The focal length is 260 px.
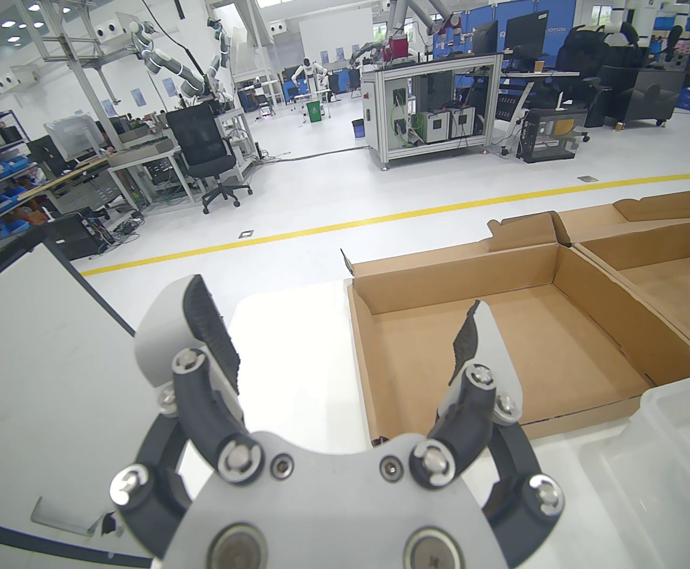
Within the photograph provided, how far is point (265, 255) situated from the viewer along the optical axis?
1.966 metres

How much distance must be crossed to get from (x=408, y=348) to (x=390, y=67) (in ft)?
10.147

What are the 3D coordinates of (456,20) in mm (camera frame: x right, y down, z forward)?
(1202, -2683, 2355)

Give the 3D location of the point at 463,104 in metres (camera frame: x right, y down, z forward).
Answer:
(1.399, -2.019, 2.727)

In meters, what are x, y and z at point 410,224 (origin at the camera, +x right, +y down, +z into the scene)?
(0.560, -0.480, 1.934)

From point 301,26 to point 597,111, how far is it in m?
5.415

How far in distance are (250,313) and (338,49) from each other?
6.786 m

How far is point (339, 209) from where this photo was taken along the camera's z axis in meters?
2.320

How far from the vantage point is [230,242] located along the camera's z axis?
2.225 m

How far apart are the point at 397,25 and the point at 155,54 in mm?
2423

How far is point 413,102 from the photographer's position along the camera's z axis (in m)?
2.883

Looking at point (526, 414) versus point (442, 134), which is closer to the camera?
point (526, 414)

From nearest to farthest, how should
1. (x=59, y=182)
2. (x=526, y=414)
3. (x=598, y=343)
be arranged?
(x=526, y=414)
(x=598, y=343)
(x=59, y=182)

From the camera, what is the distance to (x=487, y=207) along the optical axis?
6.334ft

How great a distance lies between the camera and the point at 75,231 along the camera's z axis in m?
2.506

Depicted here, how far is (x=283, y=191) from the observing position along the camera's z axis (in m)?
2.940

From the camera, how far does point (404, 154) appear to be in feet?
9.159

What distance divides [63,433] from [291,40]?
7.214 metres

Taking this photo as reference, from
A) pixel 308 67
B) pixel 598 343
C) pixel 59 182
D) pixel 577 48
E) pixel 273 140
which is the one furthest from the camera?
pixel 308 67

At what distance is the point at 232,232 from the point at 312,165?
1713 millimetres

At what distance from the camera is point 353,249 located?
182.6 centimetres

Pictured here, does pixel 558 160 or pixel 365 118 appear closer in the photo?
pixel 558 160

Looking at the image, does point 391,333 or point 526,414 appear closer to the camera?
point 526,414
